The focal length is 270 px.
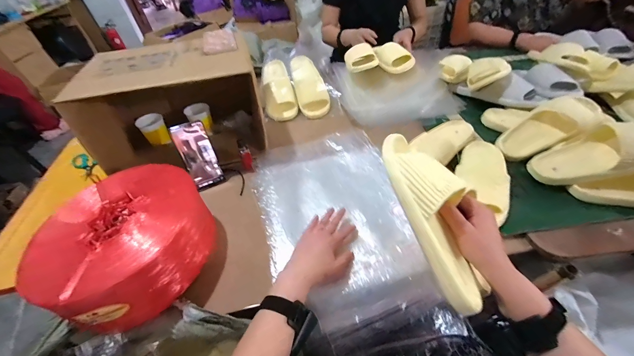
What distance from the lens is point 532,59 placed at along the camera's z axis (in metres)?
1.000

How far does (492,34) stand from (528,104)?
0.692m

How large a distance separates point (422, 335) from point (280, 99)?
0.746 metres

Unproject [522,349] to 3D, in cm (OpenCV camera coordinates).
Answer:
(27.0, 22.7, 35.8)

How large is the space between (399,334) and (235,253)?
35.2 centimetres

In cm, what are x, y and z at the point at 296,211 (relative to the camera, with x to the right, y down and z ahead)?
(-4.4, 7.4, 60.2)

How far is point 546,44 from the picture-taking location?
1121mm

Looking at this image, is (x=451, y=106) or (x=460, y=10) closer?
(x=451, y=106)

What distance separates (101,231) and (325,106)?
27.17 inches

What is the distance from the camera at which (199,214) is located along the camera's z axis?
56.7 cm

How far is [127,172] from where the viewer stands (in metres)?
0.503

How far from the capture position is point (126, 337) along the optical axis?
421mm

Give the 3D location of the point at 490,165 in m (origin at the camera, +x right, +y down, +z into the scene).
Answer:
(0.391, -0.028, 0.610)

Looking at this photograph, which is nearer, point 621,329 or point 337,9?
point 621,329

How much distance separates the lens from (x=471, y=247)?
387mm

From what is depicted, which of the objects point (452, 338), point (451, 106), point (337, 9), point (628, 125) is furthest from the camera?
point (337, 9)

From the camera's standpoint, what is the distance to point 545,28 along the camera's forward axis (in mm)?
1313

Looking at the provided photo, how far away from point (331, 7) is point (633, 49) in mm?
1250

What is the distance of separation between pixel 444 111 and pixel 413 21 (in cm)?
68.9

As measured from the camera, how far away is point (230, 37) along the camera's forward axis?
747mm

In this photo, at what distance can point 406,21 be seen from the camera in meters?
1.297

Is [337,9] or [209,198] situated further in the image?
[337,9]

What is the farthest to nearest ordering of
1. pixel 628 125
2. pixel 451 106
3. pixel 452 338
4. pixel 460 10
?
pixel 460 10 → pixel 451 106 → pixel 628 125 → pixel 452 338
